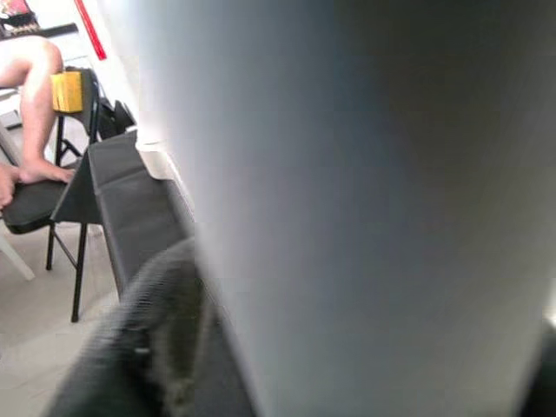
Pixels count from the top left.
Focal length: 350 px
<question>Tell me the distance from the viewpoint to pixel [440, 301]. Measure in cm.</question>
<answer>5.8</answer>
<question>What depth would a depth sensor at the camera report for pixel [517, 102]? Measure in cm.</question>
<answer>4.5</answer>
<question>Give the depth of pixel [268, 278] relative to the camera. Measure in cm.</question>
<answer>6.2</answer>
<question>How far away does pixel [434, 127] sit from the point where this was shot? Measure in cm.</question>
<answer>4.6</answer>
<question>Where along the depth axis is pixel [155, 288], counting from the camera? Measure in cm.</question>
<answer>6.8</answer>
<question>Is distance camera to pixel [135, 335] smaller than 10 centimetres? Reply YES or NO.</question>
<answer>YES</answer>
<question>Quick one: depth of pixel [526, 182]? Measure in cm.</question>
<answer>5.1</answer>
